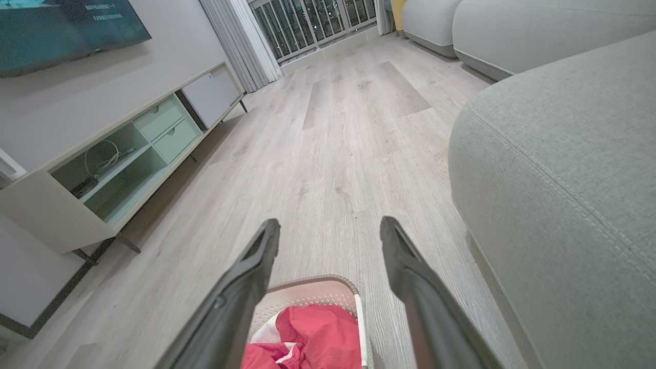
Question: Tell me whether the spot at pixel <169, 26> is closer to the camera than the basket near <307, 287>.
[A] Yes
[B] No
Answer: B

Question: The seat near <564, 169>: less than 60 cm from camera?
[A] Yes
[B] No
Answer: A

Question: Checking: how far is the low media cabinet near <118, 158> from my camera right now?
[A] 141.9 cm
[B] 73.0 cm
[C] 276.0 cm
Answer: A

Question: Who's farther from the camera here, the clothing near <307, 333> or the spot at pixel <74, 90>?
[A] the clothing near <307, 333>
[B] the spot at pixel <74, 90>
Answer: B

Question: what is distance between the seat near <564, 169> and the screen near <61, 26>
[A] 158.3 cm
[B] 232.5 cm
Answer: B

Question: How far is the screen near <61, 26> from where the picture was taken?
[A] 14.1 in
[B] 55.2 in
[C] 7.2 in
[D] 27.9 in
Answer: B

